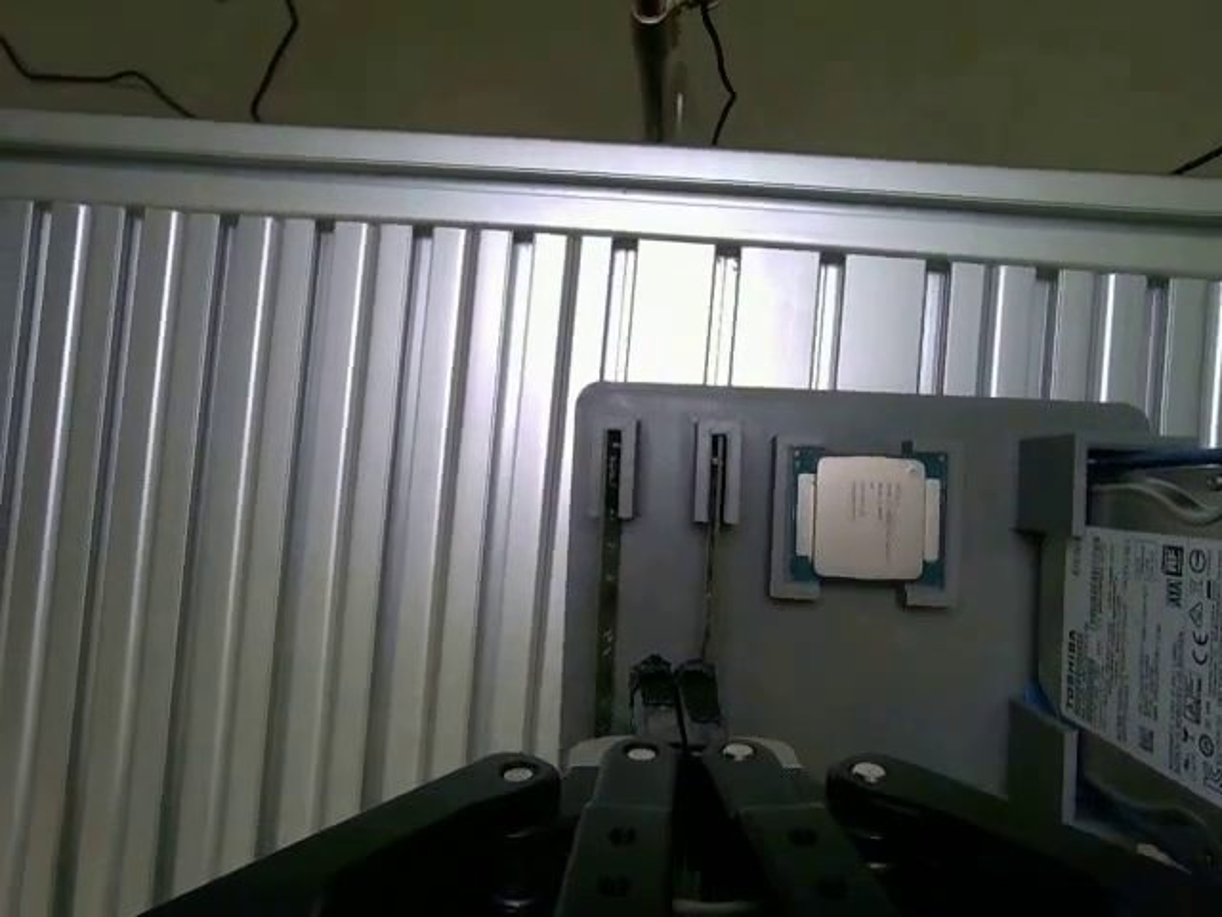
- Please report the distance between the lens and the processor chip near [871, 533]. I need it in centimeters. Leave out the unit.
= 25.5
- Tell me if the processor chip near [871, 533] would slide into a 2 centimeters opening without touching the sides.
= No.
